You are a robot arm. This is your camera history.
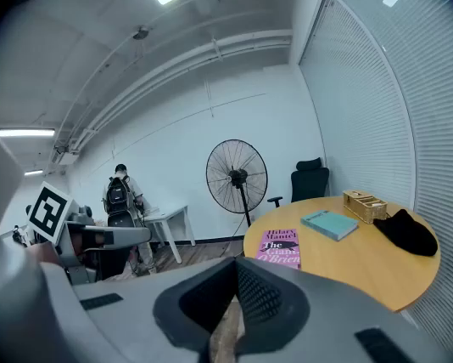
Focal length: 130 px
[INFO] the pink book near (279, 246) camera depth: 0.4 m
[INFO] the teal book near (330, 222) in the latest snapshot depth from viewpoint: 0.5 m
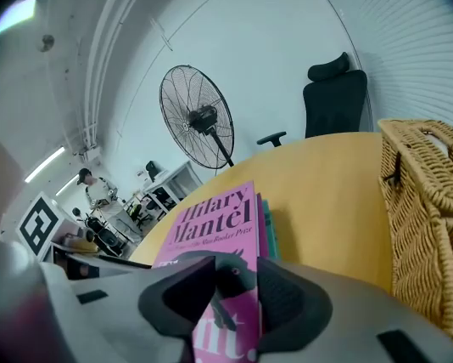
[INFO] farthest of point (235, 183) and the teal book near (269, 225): point (235, 183)
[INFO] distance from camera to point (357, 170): 0.2 m
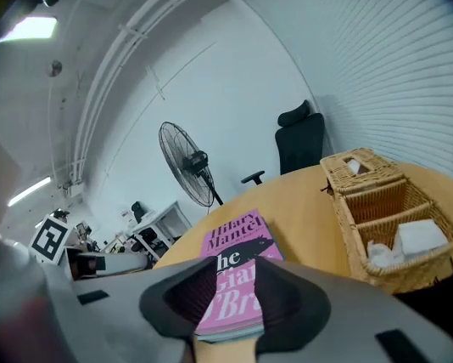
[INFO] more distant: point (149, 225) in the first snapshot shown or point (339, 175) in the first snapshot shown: point (149, 225) in the first snapshot shown
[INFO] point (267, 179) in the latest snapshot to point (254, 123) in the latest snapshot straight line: 0.6 m
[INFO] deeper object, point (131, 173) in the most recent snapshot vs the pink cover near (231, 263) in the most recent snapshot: point (131, 173) in the most recent snapshot
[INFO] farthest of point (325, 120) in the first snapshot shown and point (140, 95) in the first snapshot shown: point (140, 95) in the first snapshot shown
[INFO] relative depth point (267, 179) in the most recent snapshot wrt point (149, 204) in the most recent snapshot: -0.8 m
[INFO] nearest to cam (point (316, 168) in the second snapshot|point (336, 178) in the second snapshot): point (336, 178) in the second snapshot
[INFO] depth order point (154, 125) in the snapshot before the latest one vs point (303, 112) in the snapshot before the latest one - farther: point (154, 125) in the snapshot before the latest one
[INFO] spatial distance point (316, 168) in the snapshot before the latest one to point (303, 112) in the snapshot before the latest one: 1.0 m
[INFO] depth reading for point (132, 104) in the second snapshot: 1.8 m
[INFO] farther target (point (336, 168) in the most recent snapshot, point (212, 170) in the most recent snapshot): point (212, 170) in the most recent snapshot
